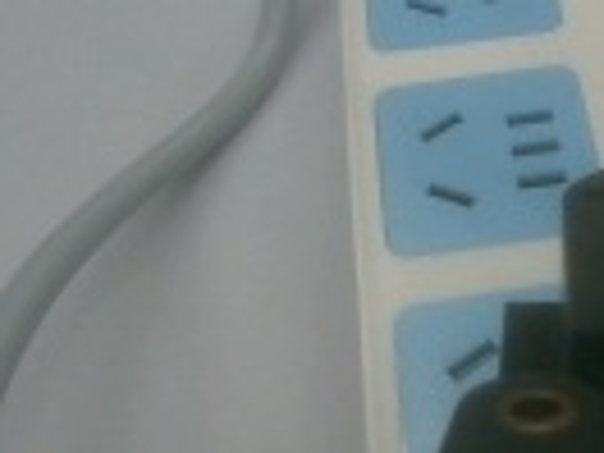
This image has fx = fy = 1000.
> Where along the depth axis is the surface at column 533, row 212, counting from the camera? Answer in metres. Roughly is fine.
0.15 meters
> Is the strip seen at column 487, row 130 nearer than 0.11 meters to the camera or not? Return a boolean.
false
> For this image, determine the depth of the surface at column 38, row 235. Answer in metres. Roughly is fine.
0.21 meters
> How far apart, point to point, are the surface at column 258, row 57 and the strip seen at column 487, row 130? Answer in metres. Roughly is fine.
0.07 meters
